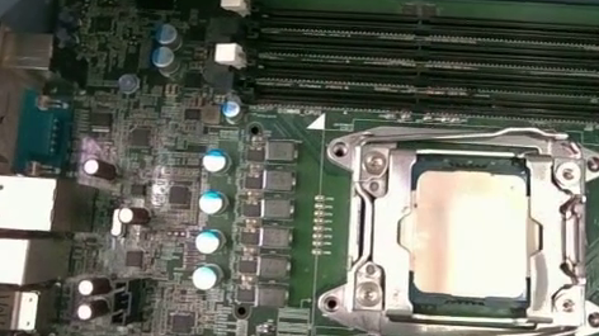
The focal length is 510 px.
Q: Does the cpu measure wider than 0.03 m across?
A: yes
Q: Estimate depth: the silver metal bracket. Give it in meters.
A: roughly 0.181 m
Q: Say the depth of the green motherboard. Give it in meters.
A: roughly 0.184 m
